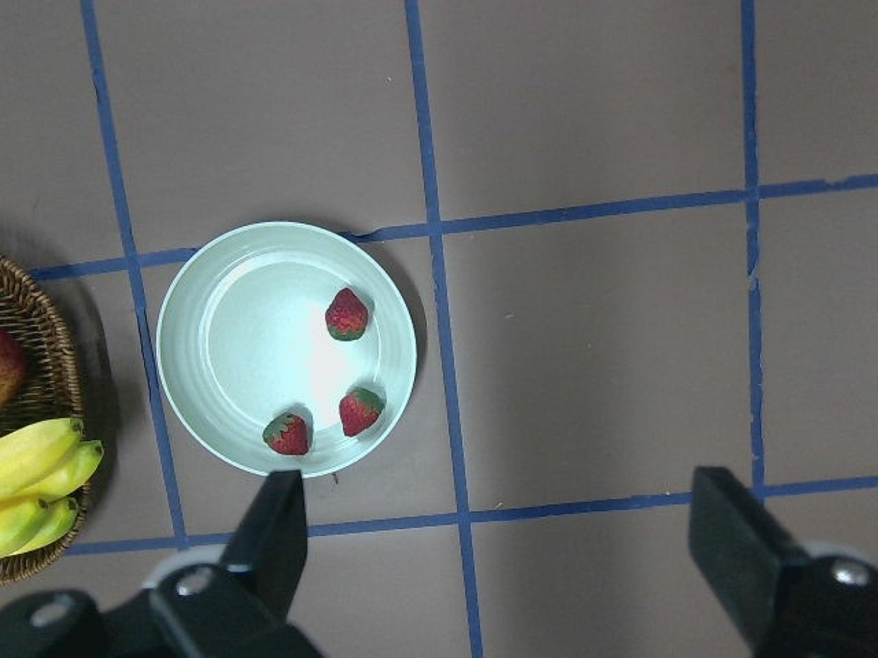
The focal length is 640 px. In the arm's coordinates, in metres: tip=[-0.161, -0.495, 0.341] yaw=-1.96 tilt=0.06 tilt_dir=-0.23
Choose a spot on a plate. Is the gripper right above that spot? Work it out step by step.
Plate: pixel (248, 352)
Going straight down, the gripper lands at: (480, 313)
Gap right in the image: about -0.182 m
Gap up in the image: about -0.028 m
Image right, in the arm's axes = (cos(yaw), sin(yaw)) = (cos(-1.96), sin(-1.96)) = (-0.379, -0.925)
Image up, in the arm's axes = (-sin(yaw), cos(yaw)) = (0.925, -0.379)
Move = gap right * image right + gap up * image up = -0.182 * (-0.379, -0.925) + (-0.028) * (0.925, -0.379) = (0.043, 0.179) m
New position = tip + move = (-0.161, -0.495) + (0.043, 0.179) = (-0.118, -0.316) m
Length of the move = sqrt(0.043^2 + 0.179^2) = 0.184 m
Lined up (within 0.02 m)? 0.184 >= 0.02, so no
